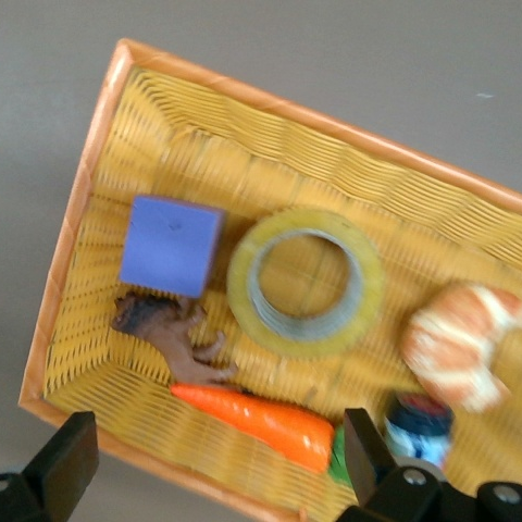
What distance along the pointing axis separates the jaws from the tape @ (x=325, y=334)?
0.147 metres
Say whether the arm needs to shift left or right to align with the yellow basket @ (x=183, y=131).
left
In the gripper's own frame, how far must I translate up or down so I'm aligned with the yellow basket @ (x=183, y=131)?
up by 0.143 metres
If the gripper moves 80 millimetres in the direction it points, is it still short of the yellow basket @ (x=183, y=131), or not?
yes
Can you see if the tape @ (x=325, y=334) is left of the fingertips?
no
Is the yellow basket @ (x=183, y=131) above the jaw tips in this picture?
yes
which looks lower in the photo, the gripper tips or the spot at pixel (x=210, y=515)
the spot at pixel (x=210, y=515)
